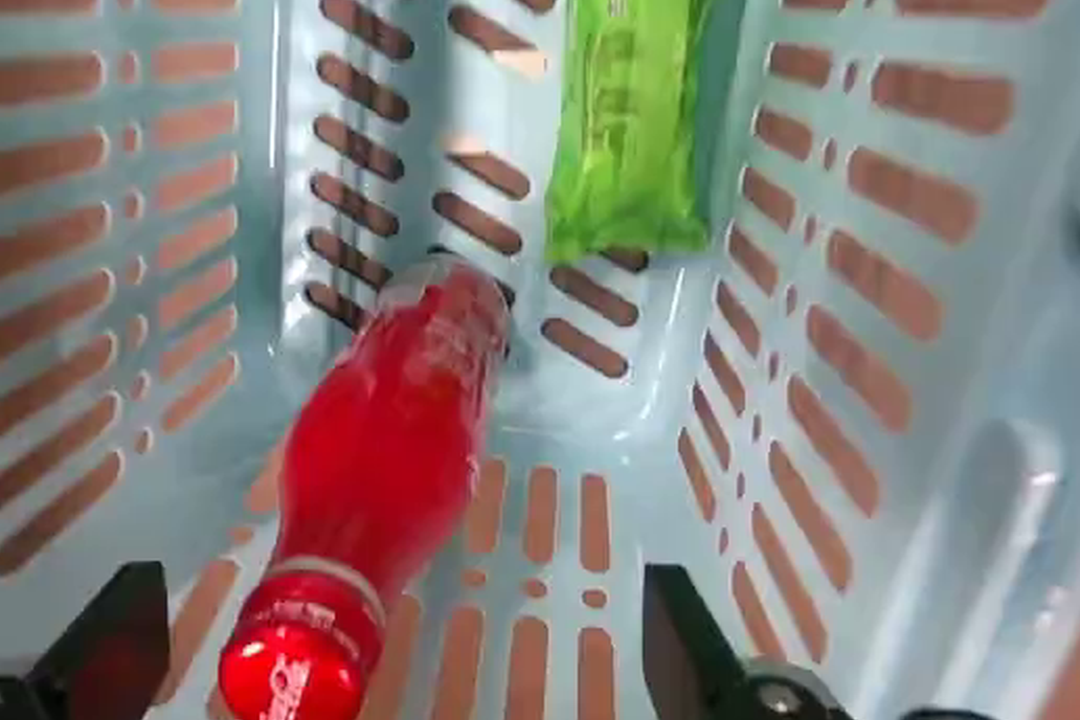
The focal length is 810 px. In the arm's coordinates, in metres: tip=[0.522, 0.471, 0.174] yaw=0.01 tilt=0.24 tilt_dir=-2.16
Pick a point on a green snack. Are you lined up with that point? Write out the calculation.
Green snack: at (639, 53)
Going straight down, the gripper lands at: (410, 572)
Offset right in the image ≈ 0.047 m
Offset up in the image ≈ 0.092 m
Image right, in the arm's axes = (cos(yaw), sin(yaw)) = (cos(0.01), sin(0.01)) = (1.000, 0.010)
Image up, in the arm's axes = (-sin(yaw), cos(yaw)) = (-0.010, 1.000)
Move = offset right · image right + offset up · image up = 0.047 · (1.000, 0.010) + 0.092 · (-0.010, 1.000) = (0.046, 0.092) m
Goal = tip + move = (0.522, 0.471) + (0.046, 0.092) = (0.568, 0.563) m
Distance to move = √(0.046² + 0.092²) = 0.103 m
Lined up (within 0.02 m)? 0.103 ≥ 0.02, so no
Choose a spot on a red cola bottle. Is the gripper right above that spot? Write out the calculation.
Red cola bottle: at (384, 471)
Going straight down, the gripper lands at: (410, 572)
Offset right in the image ≈ -0.010 m
Offset up in the image ≈ 0.009 m
Image right, in the arm's axes = (cos(yaw), sin(yaw)) = (cos(0.01), sin(0.01)) = (1.000, 0.010)
Image up, in the arm's axes = (-sin(yaw), cos(yaw)) = (-0.010, 1.000)
Move = offset right · image right + offset up · image up = -0.010 · (1.000, 0.010) + 0.009 · (-0.010, 1.000) = (-0.010, 0.009) m
Goal = tip + move = (0.522, 0.471) + (-0.010, 0.009) = (0.512, 0.480) m
Distance to move = √((-0.010)² + 0.009²) = 0.013 m
Lined up (within 0.02 m)? 0.013 < 0.02, so yes
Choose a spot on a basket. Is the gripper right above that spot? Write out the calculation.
Basket: at (34, 97)
Going straight down, the gripper lands at: (410, 572)
Offset right in the image ≈ -0.094 m
Offset up in the image ≈ 0.086 m
Image right, in the arm's axes = (cos(yaw), sin(yaw)) = (cos(0.01), sin(0.01)) = (1.000, 0.010)
Image up, in the arm's axes = (-sin(yaw), cos(yaw)) = (-0.010, 1.000)
Move = offset right · image right + offset up · image up = -0.094 · (1.000, 0.010) + 0.086 · (-0.010, 1.000) = (-0.095, 0.085) m
Goal = tip + move = (0.522, 0.471) + (-0.095, 0.085) = (0.427, 0.556) m
Distance to move = √((-0.095)² + 0.085²) = 0.127 m
Lined up (within 0.02 m)? 0.127 ≥ 0.02, so no
